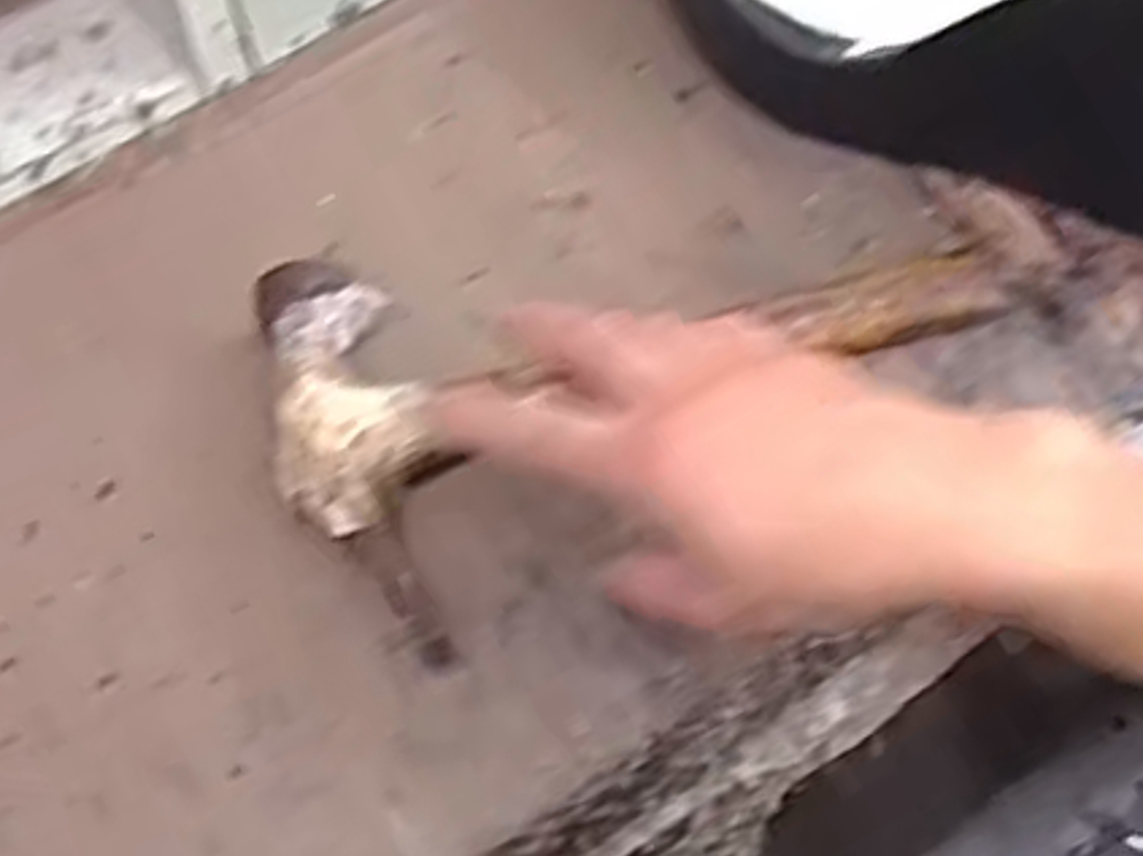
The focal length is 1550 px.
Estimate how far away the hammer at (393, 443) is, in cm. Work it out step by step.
Opposite edges: (255, 313), (1010, 299)
Actual size across the line of sight ≈ 24.3 cm
Size in pixels = √((1010 - 255)² + (313 - 299)²) = 755 px
Depth = focal length × actual size / size in pixels = 1550 × 24.3 / 755 = 49.9 cm
